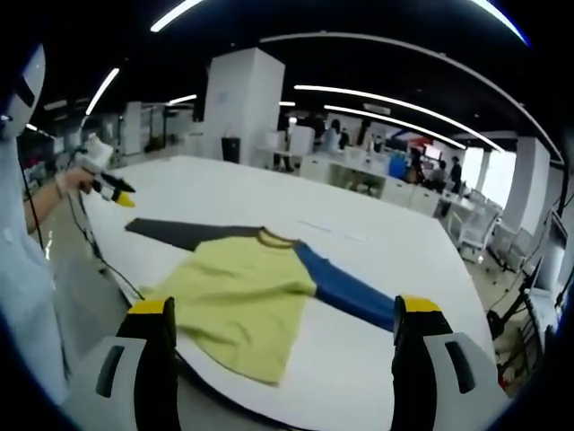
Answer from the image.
The distance between the lens and the black sleeve at pixel (179, 233) is 50.6 cm.
The blue sleeve at pixel (345, 292) lies at roughly 37.6 cm from the camera.
The range from the camera to point (291, 347) is 25.8 cm.
The black sleeve at pixel (179, 233) lies at a distance from point (429, 140) of about 766.8 cm.
Along the camera's viewing axis, the thin pale strip at pixel (327, 229) is 65.4 cm out.
By my estimate, the white table at pixel (386, 260) is 51.0 cm from the camera.
The distance from point (339, 365) to the white table at pixel (386, 260) is 37.5 cm.
The distance between the lens and point (134, 289) is 29.0 cm.
